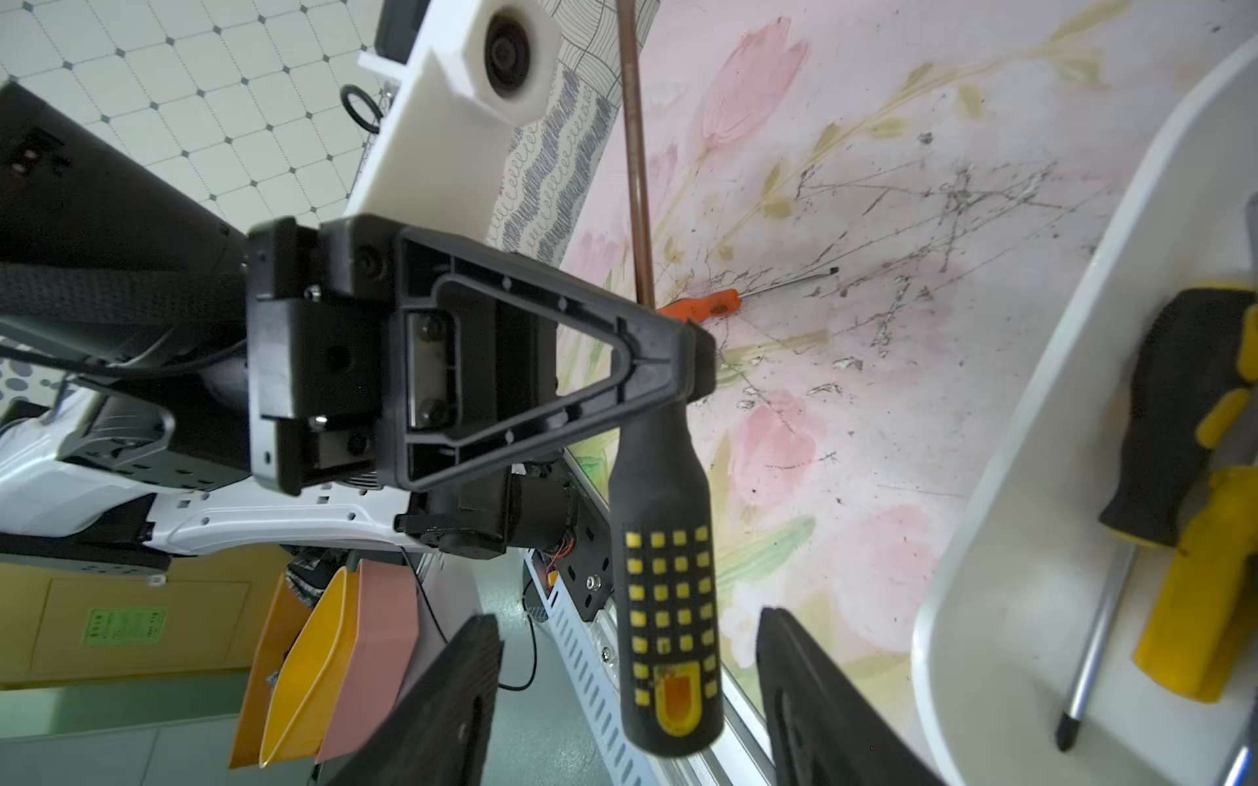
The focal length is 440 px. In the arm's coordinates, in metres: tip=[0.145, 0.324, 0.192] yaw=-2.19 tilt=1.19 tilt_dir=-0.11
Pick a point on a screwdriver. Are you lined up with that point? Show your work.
Screwdriver: pixel (664, 565)
Spot straight below the gripper: (643, 635)
Offset right in the image: about 0.008 m
Offset up in the image: about 0.013 m
Image right, in the arm's axes = (cos(yaw), sin(yaw)) = (cos(-2.19), sin(-2.19)) = (-0.580, -0.814)
Image up, in the arm's axes = (-sin(yaw), cos(yaw)) = (0.814, -0.580)
Move = offset right * image right + offset up * image up = 0.008 * (-0.580, -0.814) + 0.013 * (0.814, -0.580) = (0.006, -0.014) m
Goal = tip + move = (0.145, 0.324) + (0.006, -0.014) = (0.151, 0.310) m
Length of the move = sqrt(0.006^2 + (-0.014)^2) = 0.015 m
Lined up (within 0.02 m)? 0.015 < 0.02, so yes
